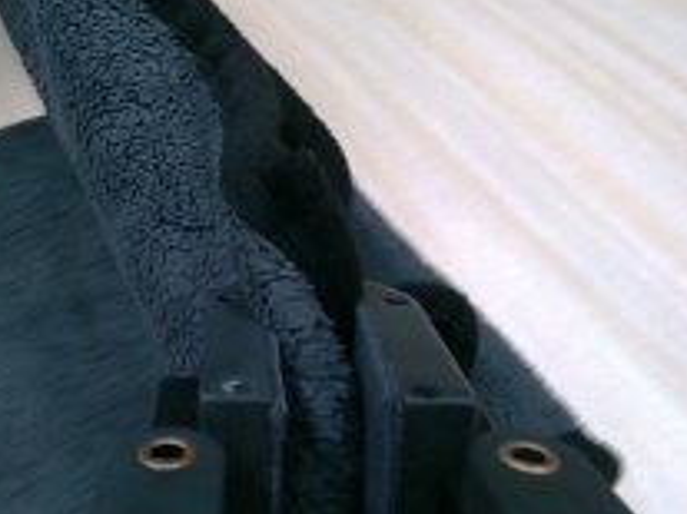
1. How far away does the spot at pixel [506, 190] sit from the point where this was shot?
21.8 centimetres
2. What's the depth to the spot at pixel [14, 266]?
19.4 centimetres
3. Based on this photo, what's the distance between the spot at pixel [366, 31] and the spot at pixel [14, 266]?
15.1 centimetres
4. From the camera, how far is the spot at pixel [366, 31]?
26.9 centimetres
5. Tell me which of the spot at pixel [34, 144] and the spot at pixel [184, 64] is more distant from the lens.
the spot at pixel [34, 144]
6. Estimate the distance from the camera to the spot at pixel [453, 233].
20.7 centimetres
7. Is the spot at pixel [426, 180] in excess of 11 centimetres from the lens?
yes
